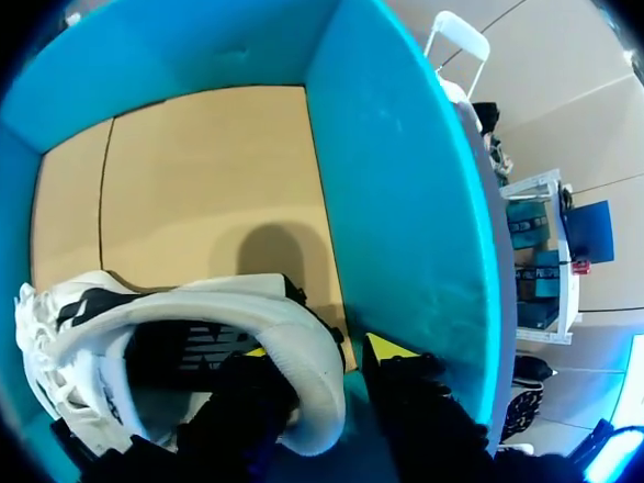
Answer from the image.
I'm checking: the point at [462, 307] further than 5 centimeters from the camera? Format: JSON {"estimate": true}
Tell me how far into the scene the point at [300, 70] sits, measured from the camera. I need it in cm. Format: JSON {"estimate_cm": 18.0}
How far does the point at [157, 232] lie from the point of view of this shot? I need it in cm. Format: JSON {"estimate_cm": 15.1}
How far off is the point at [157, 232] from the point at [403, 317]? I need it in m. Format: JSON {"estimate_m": 0.186}
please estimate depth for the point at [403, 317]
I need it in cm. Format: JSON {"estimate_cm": 11.3}
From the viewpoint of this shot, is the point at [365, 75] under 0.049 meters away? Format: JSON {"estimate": false}
